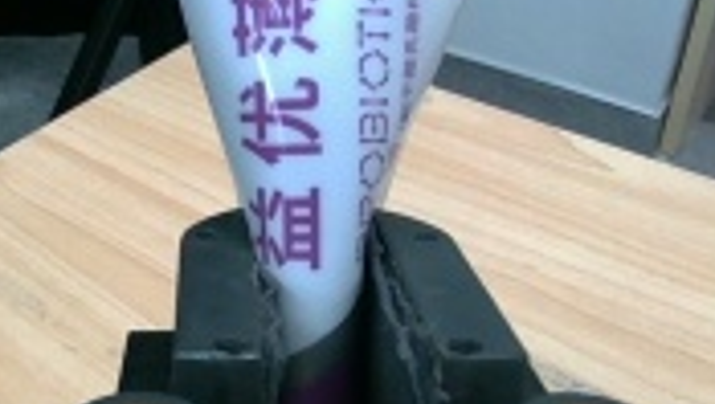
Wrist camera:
What's the range from the camera to the white-and-purple toothpaste tube at pixel (328, 2)? A rough figure will do.
=> 0.08 meters from the camera.
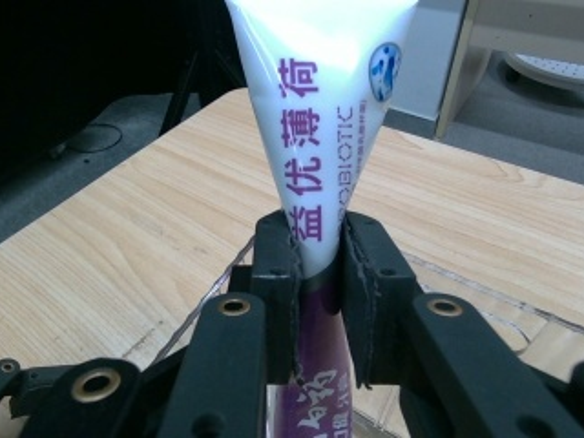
What's the range from the camera to the white tube at pixel (318, 117)? A rough figure will do.
=> 0.08 meters from the camera.
